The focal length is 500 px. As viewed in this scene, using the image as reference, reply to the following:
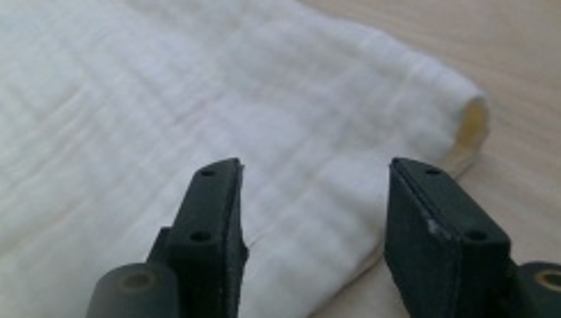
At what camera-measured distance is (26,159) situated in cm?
16.2

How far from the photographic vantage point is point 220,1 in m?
0.178

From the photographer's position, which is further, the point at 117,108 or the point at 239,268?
the point at 117,108

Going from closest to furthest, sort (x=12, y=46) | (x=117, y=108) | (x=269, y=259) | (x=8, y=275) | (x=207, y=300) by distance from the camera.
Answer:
1. (x=207, y=300)
2. (x=269, y=259)
3. (x=8, y=275)
4. (x=117, y=108)
5. (x=12, y=46)

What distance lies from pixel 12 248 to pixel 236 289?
0.090 metres

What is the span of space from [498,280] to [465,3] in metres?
0.113

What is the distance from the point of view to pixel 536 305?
0.203 feet

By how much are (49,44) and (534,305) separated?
186 millimetres

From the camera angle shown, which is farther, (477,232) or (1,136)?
(1,136)

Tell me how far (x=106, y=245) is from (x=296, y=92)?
0.224ft

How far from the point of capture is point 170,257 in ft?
0.232

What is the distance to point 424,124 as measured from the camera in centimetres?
11.9

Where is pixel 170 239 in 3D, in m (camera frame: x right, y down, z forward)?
(-0.016, 0.012, 0.072)

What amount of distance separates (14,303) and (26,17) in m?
0.129

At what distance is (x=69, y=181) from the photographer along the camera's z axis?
152 mm

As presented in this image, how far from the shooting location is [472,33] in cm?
15.2

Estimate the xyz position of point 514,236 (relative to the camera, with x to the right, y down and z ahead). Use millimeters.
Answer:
(56, 19, 120)

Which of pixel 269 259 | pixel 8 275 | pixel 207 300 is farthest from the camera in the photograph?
pixel 8 275

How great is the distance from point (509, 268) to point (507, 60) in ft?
0.299

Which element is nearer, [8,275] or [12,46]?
[8,275]

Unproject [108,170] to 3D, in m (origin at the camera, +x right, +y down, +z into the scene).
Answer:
(-0.051, 0.003, 0.147)

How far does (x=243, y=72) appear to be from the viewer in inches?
6.40

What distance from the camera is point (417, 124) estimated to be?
0.119 meters
